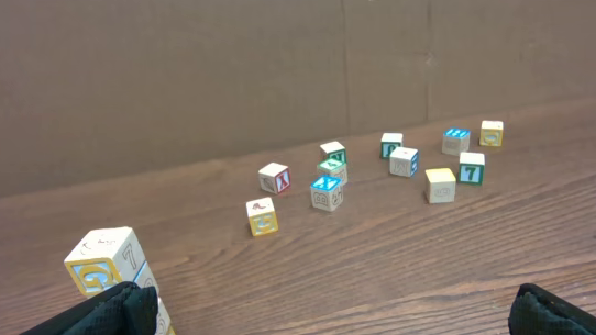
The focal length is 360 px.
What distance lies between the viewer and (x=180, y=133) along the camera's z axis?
1.967ft

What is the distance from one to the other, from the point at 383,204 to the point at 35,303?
0.385 metres

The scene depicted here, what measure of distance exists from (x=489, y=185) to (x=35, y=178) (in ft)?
2.265

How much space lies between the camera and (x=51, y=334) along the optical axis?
2.56 inches

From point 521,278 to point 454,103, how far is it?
16.24 inches

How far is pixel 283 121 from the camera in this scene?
0.613 metres

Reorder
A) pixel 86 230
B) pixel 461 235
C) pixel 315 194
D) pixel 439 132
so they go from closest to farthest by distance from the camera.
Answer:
pixel 461 235 < pixel 315 194 < pixel 86 230 < pixel 439 132

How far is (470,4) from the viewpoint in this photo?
56.9cm

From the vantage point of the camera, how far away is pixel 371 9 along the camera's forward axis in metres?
0.551

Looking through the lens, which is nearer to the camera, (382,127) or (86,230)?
(86,230)

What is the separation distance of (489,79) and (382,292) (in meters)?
0.501

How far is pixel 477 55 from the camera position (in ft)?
1.998

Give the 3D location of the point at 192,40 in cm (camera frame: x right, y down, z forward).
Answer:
(-15.3, -18.7, 53.9)

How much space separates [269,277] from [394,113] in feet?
1.323

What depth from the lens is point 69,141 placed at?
1.906ft

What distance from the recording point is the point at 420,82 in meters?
0.616

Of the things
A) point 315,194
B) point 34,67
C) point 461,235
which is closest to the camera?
point 461,235

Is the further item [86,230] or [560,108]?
[560,108]

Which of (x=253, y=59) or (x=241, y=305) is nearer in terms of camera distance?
(x=241, y=305)

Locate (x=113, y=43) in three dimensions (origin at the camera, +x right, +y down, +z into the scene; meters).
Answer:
(-0.261, -0.177, 0.527)

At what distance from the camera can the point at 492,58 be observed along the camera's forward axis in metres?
0.615

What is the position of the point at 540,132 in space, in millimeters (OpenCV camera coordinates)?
(396, -58, 558)

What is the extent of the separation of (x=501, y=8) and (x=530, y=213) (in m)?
0.381
